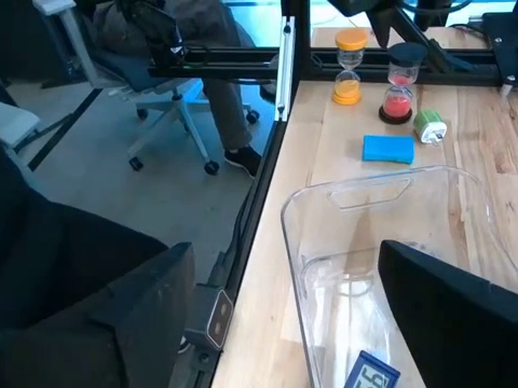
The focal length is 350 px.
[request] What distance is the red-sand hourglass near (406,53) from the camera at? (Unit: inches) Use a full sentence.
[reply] In camera coordinates, the red-sand hourglass near (406,53) has a depth of 17.1 in.
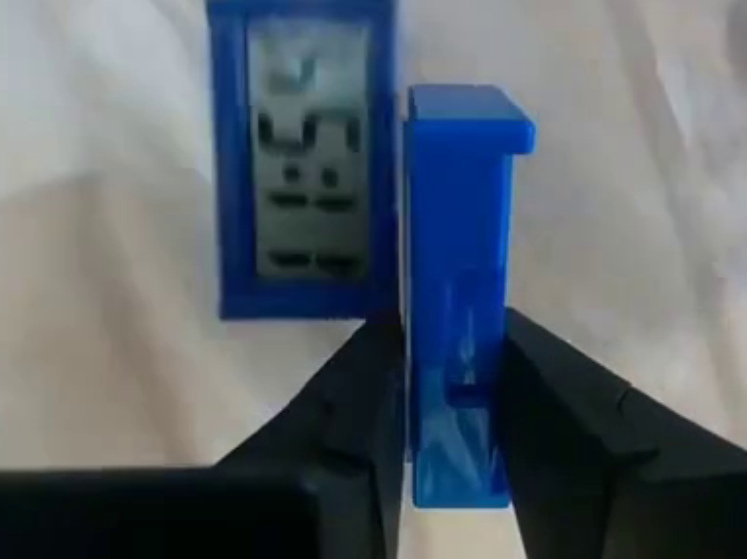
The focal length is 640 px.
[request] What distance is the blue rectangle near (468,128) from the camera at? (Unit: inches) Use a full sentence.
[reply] In camera coordinates, the blue rectangle near (468,128) has a depth of 3.1 in.
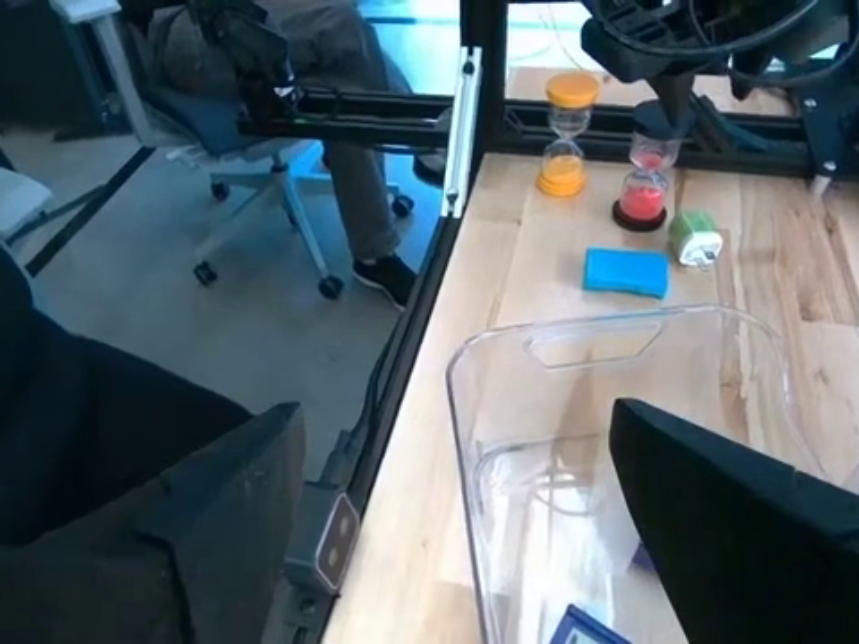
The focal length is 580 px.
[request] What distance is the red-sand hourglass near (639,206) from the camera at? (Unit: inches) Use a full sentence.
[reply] In camera coordinates, the red-sand hourglass near (639,206) has a depth of 19.5 in.
